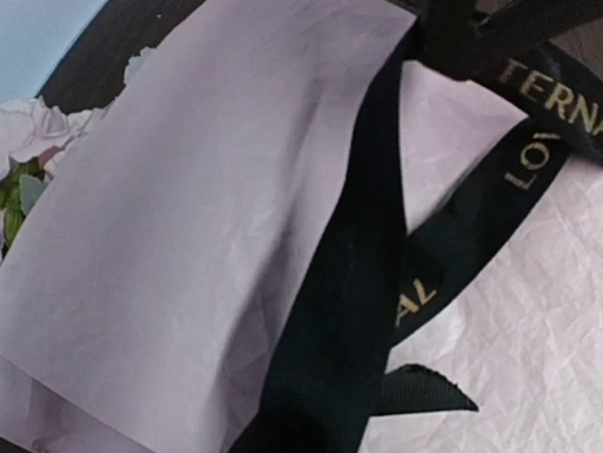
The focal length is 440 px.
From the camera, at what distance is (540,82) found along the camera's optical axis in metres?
0.108

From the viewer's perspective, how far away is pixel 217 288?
0.131 m

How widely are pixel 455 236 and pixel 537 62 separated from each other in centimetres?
5.9

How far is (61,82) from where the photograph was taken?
343 millimetres

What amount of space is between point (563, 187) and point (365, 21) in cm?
10.9

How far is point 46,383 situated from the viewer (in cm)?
12.3

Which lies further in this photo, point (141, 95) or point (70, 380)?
point (141, 95)

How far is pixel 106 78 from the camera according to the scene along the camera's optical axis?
32.4 centimetres

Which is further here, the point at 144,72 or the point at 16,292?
the point at 144,72

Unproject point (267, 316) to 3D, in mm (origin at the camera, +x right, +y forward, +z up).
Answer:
(-10, 127, -26)

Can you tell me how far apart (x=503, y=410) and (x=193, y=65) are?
164mm

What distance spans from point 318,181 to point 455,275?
0.176ft

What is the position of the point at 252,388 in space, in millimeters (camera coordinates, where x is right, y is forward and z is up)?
(-15, 120, -47)

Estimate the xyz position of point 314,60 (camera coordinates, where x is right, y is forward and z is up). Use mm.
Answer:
(4, 165, 66)

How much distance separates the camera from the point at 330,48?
0.168 meters

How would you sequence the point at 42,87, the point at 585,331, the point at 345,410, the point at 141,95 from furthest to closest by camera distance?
1. the point at 42,87
2. the point at 141,95
3. the point at 585,331
4. the point at 345,410

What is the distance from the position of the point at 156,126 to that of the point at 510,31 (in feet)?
0.397

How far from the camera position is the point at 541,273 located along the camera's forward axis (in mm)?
121

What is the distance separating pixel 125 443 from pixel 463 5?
19.3 centimetres

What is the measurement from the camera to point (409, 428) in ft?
0.362

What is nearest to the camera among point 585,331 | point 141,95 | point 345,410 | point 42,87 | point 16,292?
point 345,410

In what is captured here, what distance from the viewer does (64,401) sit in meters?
0.161

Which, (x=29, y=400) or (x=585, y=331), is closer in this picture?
(x=585, y=331)
